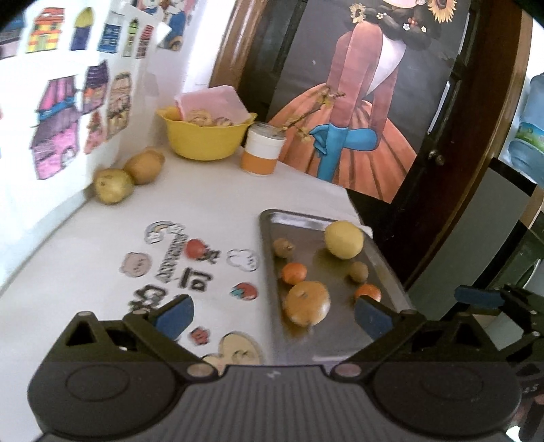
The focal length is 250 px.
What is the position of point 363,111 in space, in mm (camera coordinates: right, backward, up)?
(318, -772, 435)

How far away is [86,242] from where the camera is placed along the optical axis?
0.794 feet

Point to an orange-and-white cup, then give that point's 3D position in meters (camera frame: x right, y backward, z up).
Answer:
(262, 150), at (-0.023, -0.507, 0.178)

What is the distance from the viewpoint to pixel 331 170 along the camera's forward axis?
0.905m

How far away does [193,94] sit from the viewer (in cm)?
44.2

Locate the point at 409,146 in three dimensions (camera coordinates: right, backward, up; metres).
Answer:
(0.528, -0.834, 0.347)

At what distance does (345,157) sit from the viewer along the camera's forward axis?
87.4 cm

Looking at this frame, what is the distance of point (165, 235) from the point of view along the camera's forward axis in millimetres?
303

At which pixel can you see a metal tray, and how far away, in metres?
[384, 269], 0.367 metres

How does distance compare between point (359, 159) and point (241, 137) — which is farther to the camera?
point (359, 159)

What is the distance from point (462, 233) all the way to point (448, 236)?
7.0 centimetres

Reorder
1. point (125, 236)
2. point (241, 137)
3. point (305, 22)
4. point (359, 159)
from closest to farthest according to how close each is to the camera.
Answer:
point (125, 236) < point (241, 137) < point (305, 22) < point (359, 159)

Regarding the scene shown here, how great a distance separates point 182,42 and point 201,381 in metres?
0.614

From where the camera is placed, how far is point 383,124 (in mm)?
793

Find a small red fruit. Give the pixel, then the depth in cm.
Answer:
(194, 247), 28.5 cm

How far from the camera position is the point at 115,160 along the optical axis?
345mm

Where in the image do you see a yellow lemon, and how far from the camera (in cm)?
(343, 240), 35.2 cm

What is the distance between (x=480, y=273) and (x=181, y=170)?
873 millimetres

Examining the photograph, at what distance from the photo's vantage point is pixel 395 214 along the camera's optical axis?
3.321 feet

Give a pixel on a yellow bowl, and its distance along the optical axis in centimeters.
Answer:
(207,136), 44.8 centimeters

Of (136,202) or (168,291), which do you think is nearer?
(168,291)

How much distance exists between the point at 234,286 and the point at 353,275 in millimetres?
166
